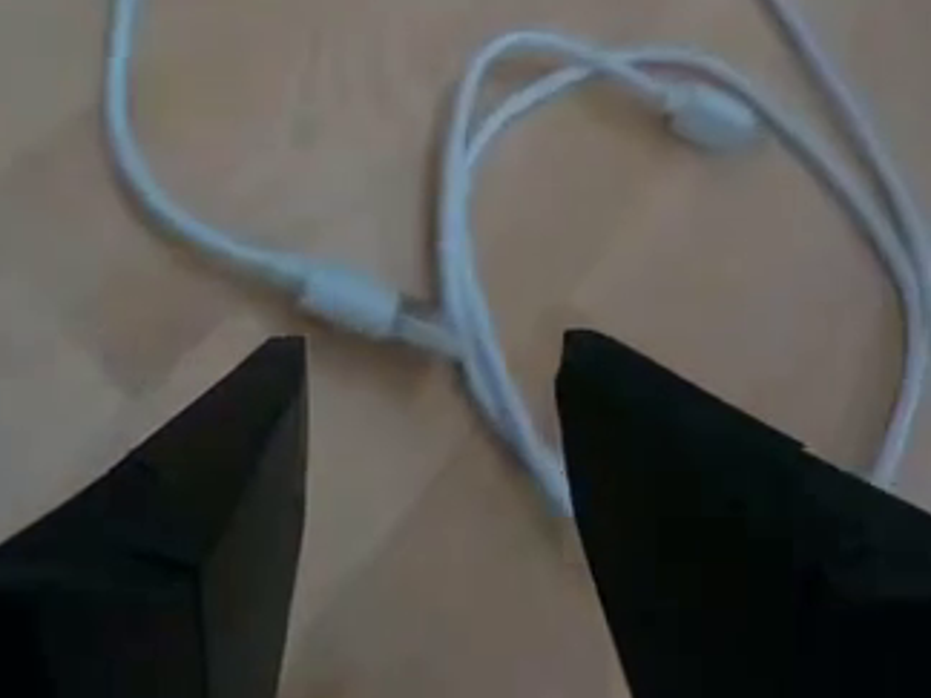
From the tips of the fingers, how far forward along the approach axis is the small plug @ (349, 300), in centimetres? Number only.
4.2
